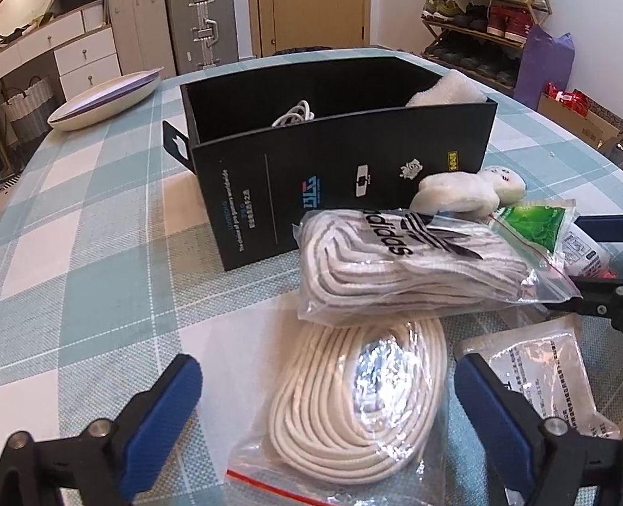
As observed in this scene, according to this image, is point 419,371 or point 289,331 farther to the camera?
point 289,331

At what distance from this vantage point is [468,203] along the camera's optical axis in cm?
16.5

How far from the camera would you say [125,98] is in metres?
0.371

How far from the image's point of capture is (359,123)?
14.8 cm

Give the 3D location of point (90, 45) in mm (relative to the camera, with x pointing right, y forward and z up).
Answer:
(-1163, 1201, 1078)

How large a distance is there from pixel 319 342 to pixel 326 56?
1.875 feet

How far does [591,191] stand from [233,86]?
33.2 cm

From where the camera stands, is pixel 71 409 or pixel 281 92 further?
pixel 281 92

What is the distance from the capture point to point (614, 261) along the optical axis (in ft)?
0.560

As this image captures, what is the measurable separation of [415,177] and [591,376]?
0.494 feet

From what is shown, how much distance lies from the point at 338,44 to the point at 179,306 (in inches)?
105.23

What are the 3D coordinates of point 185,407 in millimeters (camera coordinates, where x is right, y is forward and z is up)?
(-42, 96, -50)

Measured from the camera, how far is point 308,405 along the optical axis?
0.359ft

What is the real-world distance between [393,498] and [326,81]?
26.7cm

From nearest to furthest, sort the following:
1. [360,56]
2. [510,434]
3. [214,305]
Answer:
1. [510,434]
2. [214,305]
3. [360,56]

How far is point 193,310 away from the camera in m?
0.160

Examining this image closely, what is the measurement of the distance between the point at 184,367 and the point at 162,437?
0.090 ft

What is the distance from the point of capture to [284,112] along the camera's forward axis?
24.2 cm

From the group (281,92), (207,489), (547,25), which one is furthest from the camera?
(547,25)

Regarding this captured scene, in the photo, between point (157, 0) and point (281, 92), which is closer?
point (281, 92)

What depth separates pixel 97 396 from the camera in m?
0.124

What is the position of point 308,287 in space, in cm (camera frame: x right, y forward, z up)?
(-0.1, 11.1, -1.1)

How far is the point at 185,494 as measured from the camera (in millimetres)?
97
